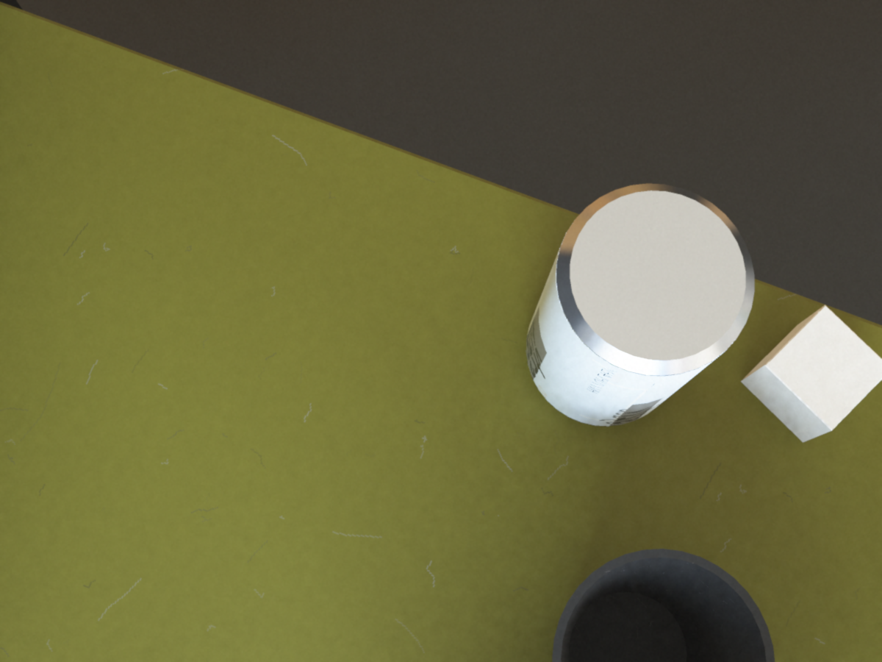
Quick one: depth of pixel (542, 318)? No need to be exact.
roughly 0.43 metres
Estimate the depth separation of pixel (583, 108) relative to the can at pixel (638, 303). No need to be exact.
roughly 0.92 metres
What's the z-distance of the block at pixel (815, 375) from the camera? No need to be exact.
roughly 0.46 metres
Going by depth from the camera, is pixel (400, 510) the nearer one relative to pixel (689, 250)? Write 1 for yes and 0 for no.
0
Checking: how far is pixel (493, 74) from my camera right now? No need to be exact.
roughly 1.30 metres
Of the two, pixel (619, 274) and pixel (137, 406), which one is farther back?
pixel (137, 406)
